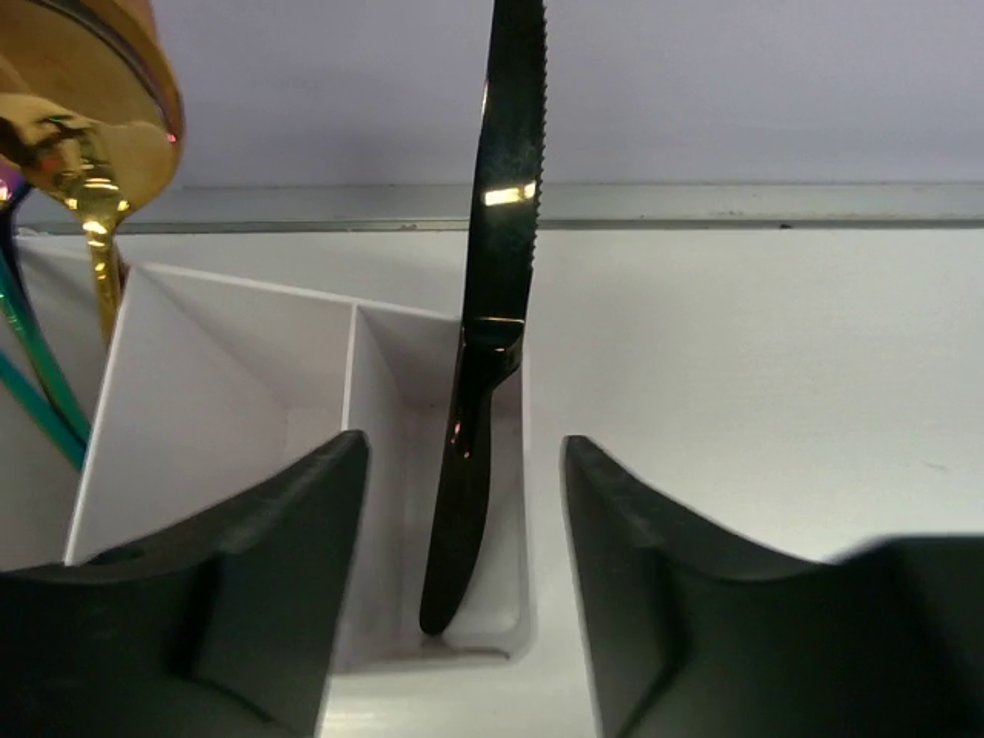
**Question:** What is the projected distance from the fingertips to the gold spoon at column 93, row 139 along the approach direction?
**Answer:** 0.020m

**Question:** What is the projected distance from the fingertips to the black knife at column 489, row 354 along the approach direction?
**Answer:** 0.029m

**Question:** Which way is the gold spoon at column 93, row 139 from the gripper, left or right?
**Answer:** left

